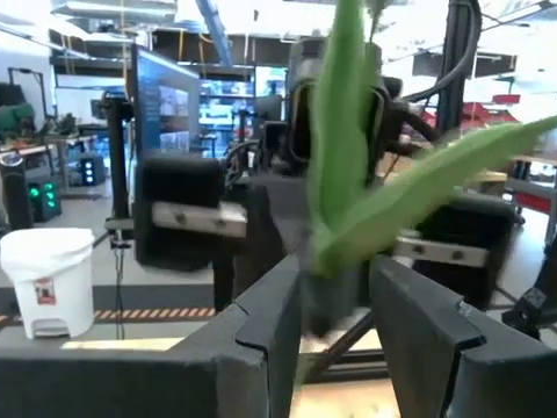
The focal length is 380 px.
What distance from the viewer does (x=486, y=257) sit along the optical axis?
0.602 feet

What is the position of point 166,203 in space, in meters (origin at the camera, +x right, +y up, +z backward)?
(-0.058, 0.003, -0.199)

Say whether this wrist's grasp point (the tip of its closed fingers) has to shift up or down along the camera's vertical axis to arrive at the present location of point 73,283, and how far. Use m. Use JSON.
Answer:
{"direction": "down", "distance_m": 0.425}

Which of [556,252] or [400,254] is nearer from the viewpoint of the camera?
[400,254]

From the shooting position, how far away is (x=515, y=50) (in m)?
4.513

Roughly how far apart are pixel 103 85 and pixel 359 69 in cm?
593.9

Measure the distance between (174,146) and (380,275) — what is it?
1.432 meters

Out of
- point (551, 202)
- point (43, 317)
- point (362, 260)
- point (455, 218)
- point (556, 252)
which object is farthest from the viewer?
point (551, 202)

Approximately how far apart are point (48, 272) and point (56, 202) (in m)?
2.899

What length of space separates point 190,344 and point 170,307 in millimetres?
2824

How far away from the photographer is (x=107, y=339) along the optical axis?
230.7cm

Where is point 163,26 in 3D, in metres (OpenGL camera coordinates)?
(-1.560, 2.482, -5.216)

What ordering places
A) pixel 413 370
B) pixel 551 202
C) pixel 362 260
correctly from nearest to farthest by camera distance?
pixel 413 370 → pixel 362 260 → pixel 551 202

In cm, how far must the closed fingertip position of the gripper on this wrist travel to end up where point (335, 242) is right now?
1.1

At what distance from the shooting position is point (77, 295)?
233.0cm

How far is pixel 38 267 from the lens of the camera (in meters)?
2.160

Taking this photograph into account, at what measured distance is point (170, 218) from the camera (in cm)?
19.6

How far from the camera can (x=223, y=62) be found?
5.151 meters

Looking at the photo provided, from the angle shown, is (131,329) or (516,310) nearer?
(516,310)

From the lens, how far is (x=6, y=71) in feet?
16.080

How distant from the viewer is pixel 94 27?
17.158 ft

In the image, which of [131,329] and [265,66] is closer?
[131,329]

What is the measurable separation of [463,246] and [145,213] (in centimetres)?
16.1

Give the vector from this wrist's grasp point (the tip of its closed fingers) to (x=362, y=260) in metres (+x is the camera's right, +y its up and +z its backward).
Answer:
(0.008, 0.005, -0.005)

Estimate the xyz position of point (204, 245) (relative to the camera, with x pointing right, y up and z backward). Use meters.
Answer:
(-0.040, -0.020, -0.207)

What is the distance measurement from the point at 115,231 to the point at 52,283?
1.222m

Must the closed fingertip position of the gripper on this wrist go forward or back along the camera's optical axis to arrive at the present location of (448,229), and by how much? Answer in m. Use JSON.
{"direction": "forward", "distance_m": 0.079}
